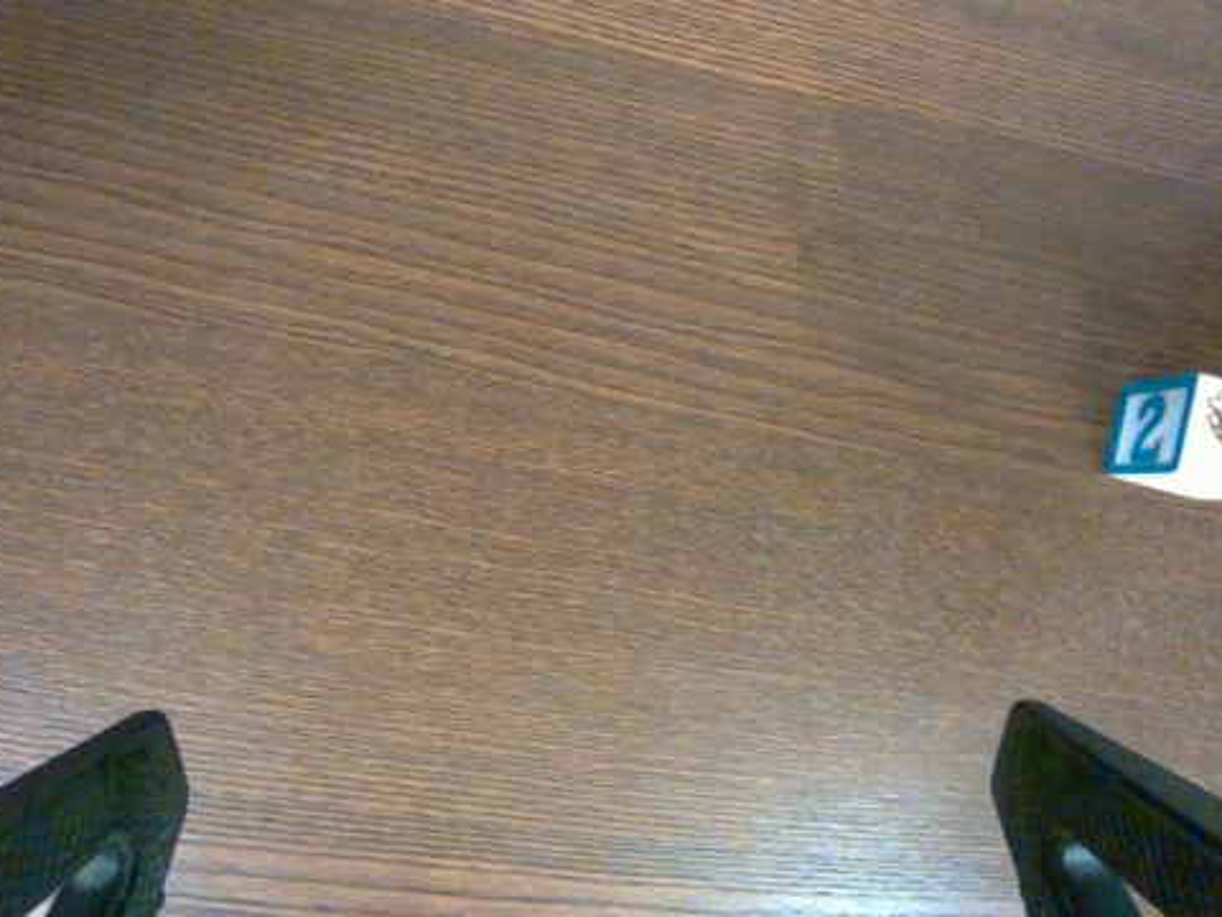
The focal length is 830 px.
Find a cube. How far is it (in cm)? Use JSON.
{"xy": [1200, 429], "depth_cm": 23.0}
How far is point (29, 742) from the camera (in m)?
0.225
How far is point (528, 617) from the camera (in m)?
0.240
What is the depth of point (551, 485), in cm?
24.2
